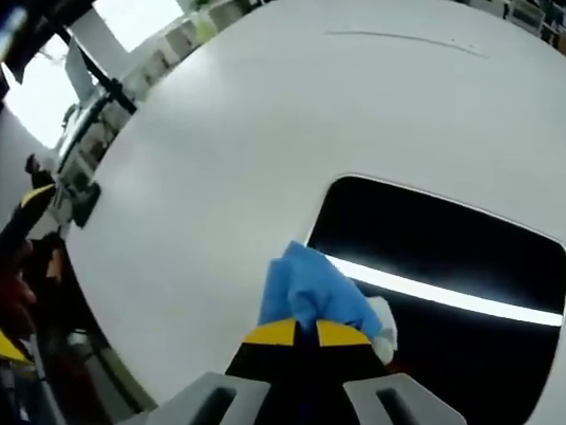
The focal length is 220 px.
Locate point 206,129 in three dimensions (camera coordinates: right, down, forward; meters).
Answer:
(-0.102, -0.110, 0.268)

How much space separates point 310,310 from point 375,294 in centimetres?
4.6

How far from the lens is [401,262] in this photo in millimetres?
125

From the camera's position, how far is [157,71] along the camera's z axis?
3218 mm

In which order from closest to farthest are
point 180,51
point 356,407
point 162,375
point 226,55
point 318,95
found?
point 356,407 → point 162,375 → point 318,95 → point 226,55 → point 180,51

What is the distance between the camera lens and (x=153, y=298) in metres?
0.184

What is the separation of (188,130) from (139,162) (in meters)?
0.110

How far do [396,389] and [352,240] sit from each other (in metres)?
0.104

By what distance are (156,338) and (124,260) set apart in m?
0.116

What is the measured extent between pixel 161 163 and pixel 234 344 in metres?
0.254

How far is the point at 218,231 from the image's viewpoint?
0.189m

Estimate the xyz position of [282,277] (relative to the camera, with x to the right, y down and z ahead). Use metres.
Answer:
(0.000, 0.038, 0.126)

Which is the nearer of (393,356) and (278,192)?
(393,356)

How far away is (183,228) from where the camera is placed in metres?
0.205

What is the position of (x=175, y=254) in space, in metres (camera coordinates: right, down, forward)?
(-0.104, 0.039, 0.196)

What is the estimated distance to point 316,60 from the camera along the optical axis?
267 mm

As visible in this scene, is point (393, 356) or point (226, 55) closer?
point (393, 356)

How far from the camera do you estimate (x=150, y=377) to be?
0.484ft

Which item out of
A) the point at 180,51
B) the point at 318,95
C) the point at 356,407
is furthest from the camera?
the point at 180,51

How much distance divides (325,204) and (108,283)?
11.58 inches

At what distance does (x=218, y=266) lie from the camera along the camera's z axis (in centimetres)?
17.4

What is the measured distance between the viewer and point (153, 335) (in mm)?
166

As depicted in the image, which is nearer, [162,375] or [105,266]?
[162,375]
